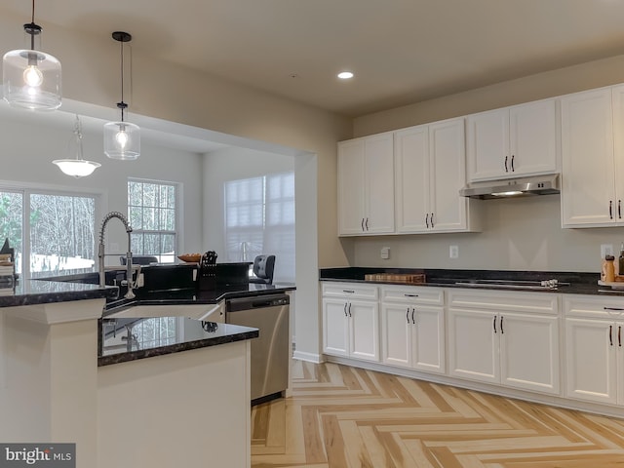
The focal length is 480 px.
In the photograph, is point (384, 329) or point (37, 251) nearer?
point (384, 329)

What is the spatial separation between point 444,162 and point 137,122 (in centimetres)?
264

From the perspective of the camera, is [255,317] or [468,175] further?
[468,175]

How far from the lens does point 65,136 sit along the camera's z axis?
6.22 metres

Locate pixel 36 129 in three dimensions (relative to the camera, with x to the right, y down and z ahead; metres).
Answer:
(-3.44, -1.31, 5.99)

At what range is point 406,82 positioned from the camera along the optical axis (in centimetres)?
430

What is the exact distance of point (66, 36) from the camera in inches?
124

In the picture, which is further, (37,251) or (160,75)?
(37,251)

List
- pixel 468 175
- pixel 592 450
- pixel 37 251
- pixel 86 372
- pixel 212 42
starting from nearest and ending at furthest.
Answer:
pixel 86 372, pixel 592 450, pixel 212 42, pixel 468 175, pixel 37 251

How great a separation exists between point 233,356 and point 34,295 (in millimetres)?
729

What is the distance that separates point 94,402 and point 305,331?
3.80m

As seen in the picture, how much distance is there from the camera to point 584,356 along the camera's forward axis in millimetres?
3316

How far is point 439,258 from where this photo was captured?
188 inches

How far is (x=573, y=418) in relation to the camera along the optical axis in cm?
327

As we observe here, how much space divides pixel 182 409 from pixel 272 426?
1.79m

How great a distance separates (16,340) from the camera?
1450 mm

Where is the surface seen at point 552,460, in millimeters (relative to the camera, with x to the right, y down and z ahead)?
(1331, 1256, 2654)

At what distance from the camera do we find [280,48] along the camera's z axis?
11.6 ft

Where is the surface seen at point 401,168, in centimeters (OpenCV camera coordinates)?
(87, -64, 468)

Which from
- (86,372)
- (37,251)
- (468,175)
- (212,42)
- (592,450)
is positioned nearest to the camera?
(86,372)

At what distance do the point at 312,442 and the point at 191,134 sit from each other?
2.64 meters

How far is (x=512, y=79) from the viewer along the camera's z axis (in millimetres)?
4262

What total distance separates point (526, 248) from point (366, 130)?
2164 millimetres
